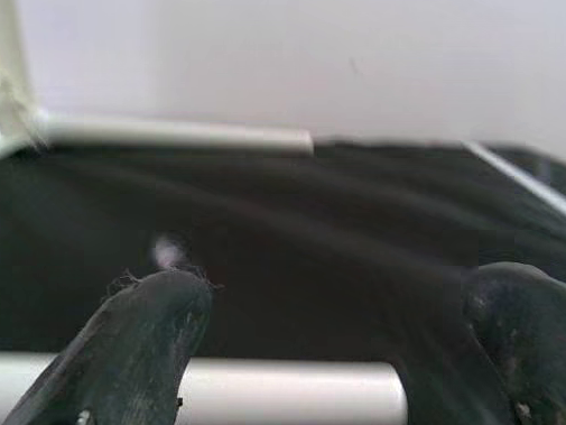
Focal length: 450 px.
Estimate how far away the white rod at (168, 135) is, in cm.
59.6
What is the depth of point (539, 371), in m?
0.072
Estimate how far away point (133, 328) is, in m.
0.070
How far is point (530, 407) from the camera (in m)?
0.073
